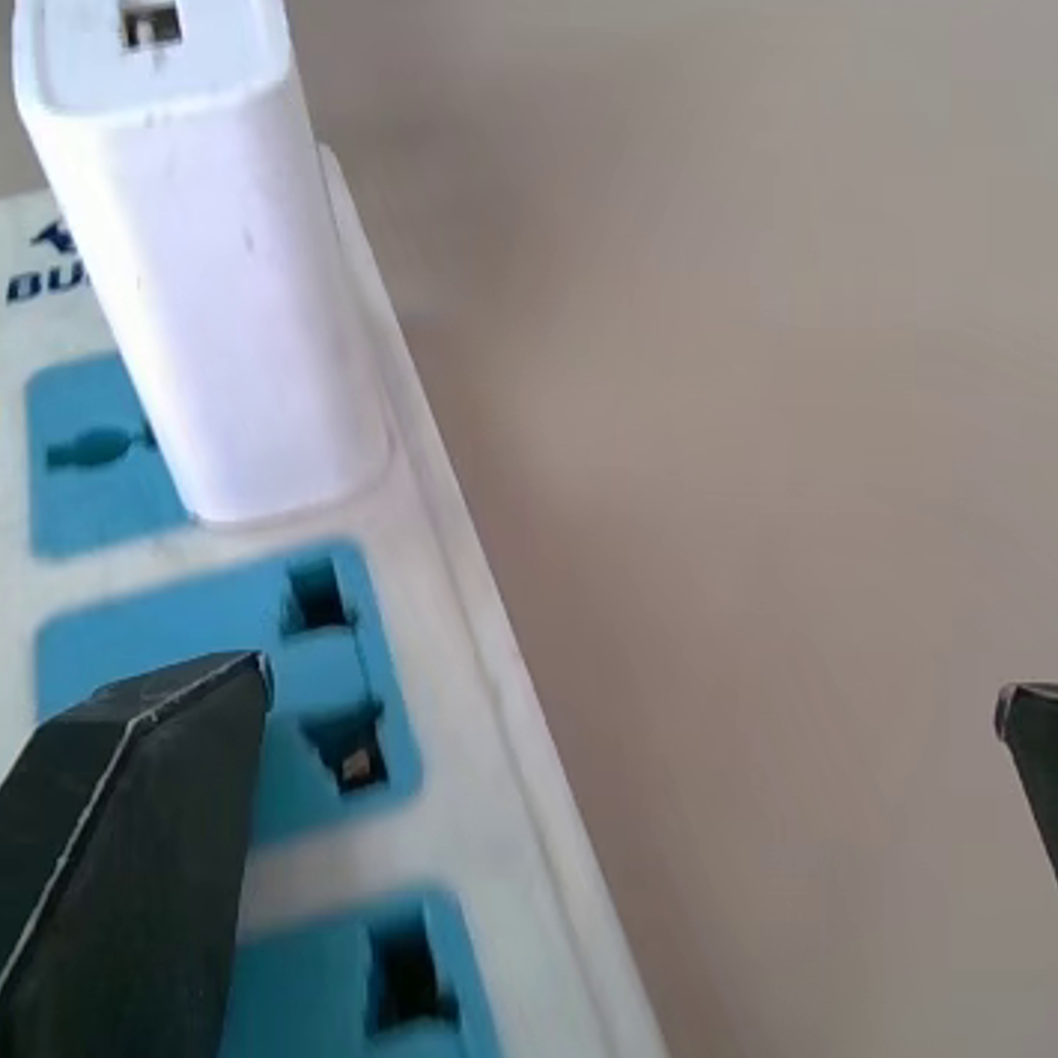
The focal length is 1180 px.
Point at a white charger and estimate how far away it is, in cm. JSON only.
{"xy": [156, 70], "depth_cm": 10.6}
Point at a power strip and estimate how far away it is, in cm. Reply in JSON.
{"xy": [412, 776], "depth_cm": 10.8}
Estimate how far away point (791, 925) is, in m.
0.121
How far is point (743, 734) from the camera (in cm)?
14.1
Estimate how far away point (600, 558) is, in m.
0.163
